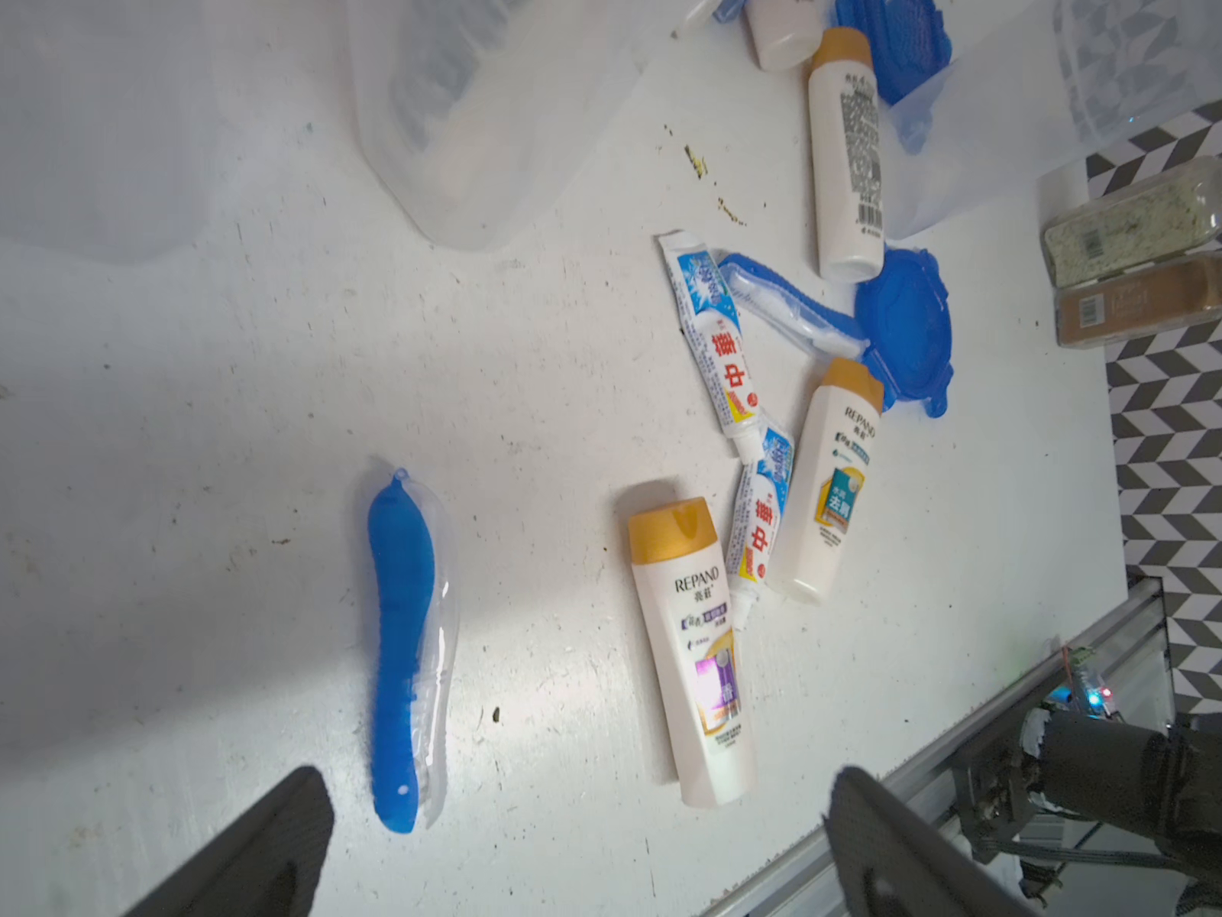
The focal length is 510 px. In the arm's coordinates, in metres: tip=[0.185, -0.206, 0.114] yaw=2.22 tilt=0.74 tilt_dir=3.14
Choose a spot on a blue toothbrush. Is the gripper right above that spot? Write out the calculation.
Blue toothbrush: at (403, 651)
Where the gripper would land: (427, 674)
Error right in the picture ≈ -0.008 m
Error up in the picture ≈ 0.009 m
Picture right, in the arm's axes = (cos(yaw), sin(yaw)) = (cos(2.22), sin(2.22)) = (-0.605, 0.797)
Picture up, in the arm's axes = (-sin(yaw), cos(yaw)) = (-0.797, -0.605)
Move = error right · picture right + error up · picture up = -0.008 · (-0.605, 0.797) + 0.009 · (-0.797, -0.605) = (-0.002, -0.012) m
New position = tip + move = (0.185, -0.206) + (-0.002, -0.012) = (0.183, -0.218) m
Length of the move = √((-0.002)² + (-0.012)²) = 0.012 m
Lined up (within 0.02 m)? 0.012 < 0.02, so yes
